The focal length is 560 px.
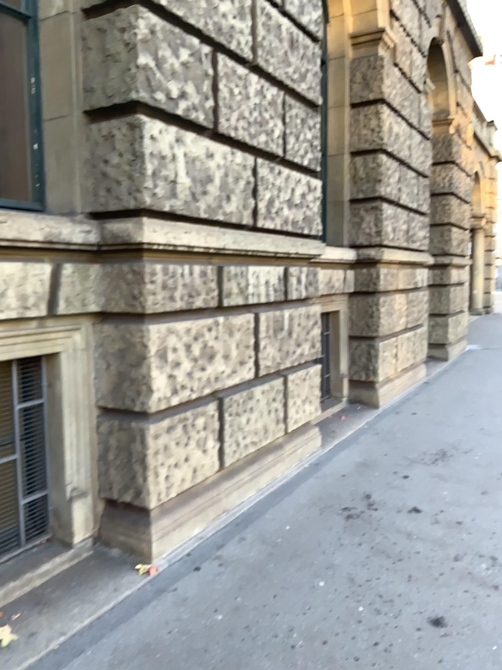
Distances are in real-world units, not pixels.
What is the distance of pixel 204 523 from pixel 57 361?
129 centimetres

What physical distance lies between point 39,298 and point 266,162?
1.90 meters

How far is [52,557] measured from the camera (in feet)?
9.01

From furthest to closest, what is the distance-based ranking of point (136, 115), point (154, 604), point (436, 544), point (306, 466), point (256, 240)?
point (306, 466)
point (256, 240)
point (436, 544)
point (136, 115)
point (154, 604)

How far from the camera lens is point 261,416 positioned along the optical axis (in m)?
3.91

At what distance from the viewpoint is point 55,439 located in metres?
2.88

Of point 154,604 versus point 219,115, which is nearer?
point 154,604

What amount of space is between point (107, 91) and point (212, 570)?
8.09 ft

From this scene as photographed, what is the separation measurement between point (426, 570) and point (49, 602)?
184cm

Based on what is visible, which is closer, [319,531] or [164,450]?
[164,450]

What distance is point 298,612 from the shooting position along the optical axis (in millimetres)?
2514

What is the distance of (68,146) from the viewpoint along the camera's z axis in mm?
2922

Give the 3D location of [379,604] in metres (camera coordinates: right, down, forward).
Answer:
(0.59, 1.27, 2.57)

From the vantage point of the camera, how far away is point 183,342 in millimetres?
3072

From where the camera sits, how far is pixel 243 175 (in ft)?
11.7

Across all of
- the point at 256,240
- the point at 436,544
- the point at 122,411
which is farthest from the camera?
the point at 256,240

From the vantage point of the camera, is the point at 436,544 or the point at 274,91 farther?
the point at 274,91

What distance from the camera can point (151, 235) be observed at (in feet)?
9.37

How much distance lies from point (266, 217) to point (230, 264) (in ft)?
1.83

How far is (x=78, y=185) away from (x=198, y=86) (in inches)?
34.8

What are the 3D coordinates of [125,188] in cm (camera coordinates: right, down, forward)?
(-63, -70, 283)

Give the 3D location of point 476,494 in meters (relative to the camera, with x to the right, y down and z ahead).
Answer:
(1.54, 1.14, 3.82)

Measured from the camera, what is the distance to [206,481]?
338 cm
